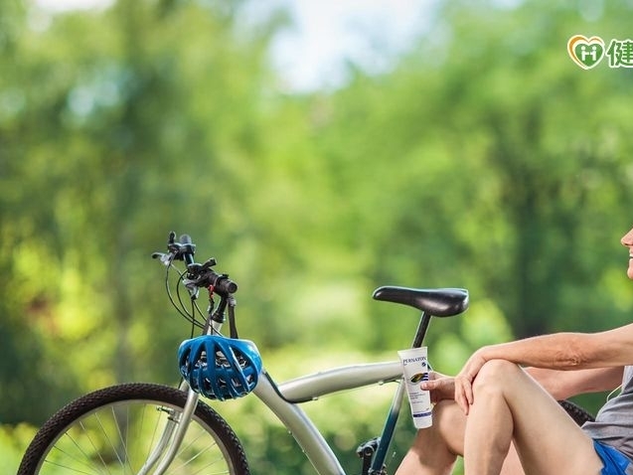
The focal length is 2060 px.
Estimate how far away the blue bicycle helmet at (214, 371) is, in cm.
702.7
